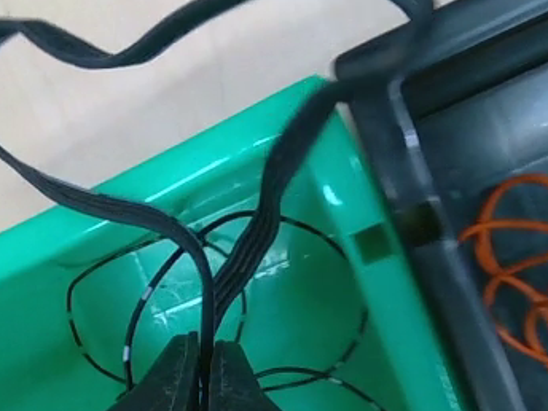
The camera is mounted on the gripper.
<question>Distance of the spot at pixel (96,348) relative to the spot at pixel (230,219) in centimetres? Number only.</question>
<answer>7</answer>
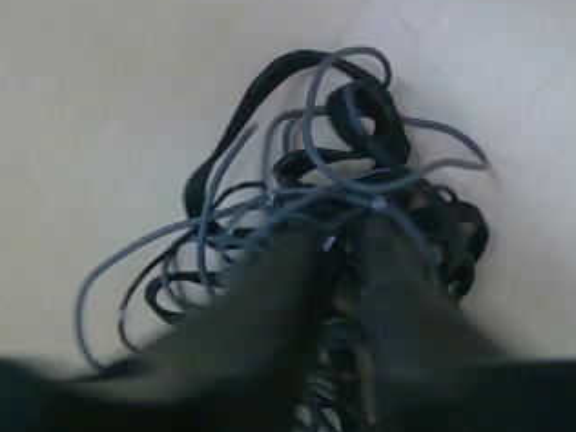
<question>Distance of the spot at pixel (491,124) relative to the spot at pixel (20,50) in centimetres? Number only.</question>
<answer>15</answer>
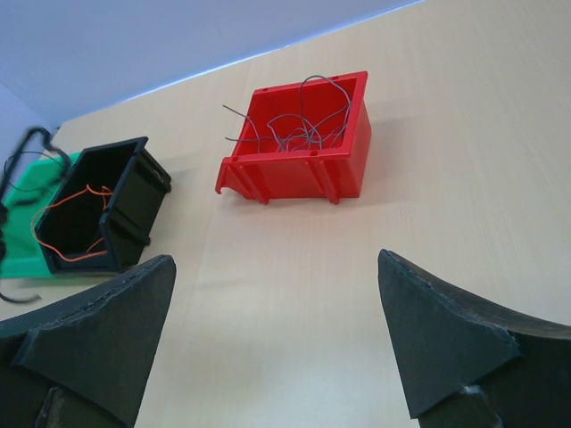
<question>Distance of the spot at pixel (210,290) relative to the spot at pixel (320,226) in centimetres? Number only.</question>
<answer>14</answer>
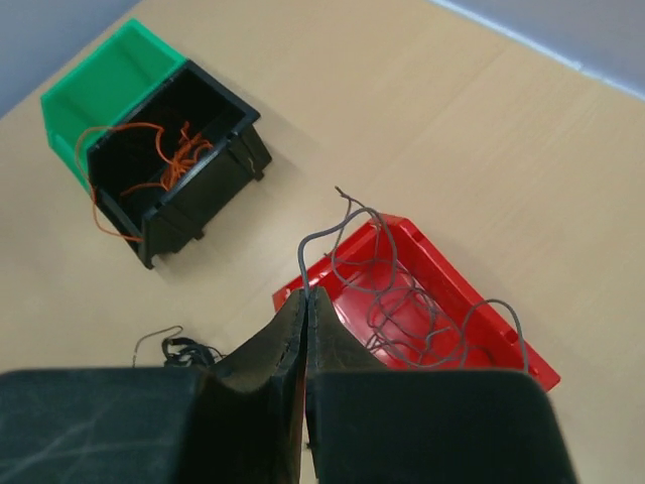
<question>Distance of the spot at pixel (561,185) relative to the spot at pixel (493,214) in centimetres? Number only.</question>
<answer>7</answer>
